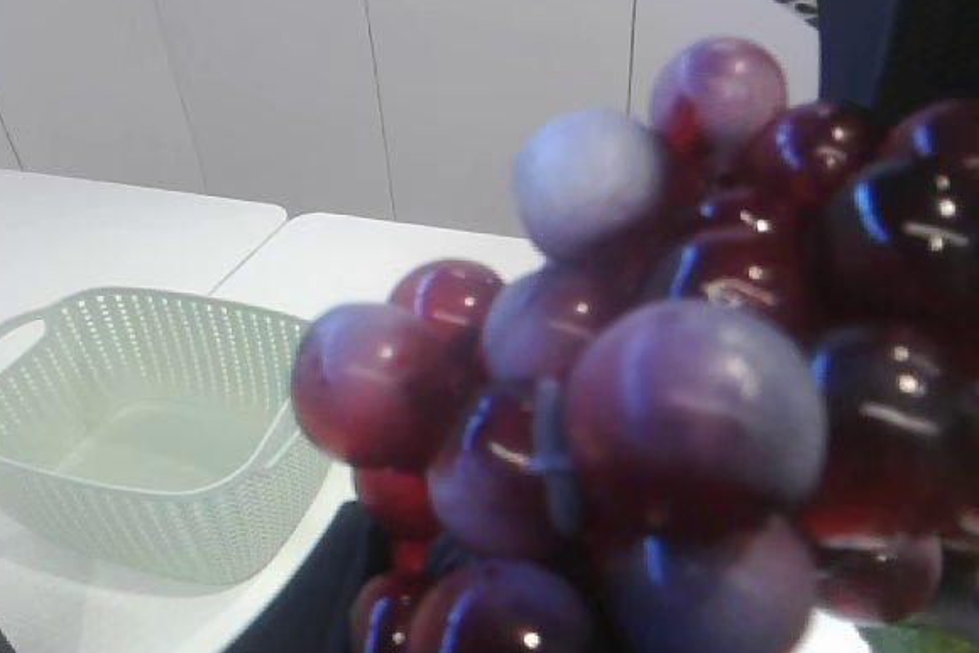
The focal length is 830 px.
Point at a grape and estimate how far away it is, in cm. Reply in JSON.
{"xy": [711, 614], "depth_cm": 6.7}
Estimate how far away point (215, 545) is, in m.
0.413
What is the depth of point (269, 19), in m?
1.107
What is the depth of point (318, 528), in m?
0.476
